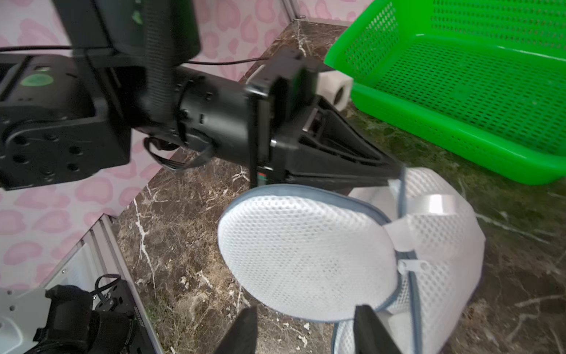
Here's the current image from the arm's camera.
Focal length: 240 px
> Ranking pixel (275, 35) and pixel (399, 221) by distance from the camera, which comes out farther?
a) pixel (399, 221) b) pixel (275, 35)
b) pixel (275, 35)
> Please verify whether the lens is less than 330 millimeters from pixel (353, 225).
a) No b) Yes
b) Yes
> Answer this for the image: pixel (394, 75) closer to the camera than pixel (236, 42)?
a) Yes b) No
a) Yes
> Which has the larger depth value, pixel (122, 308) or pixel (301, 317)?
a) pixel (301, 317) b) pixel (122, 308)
b) pixel (122, 308)
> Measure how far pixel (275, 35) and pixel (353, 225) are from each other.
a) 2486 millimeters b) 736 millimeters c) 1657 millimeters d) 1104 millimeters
b) 736 millimeters
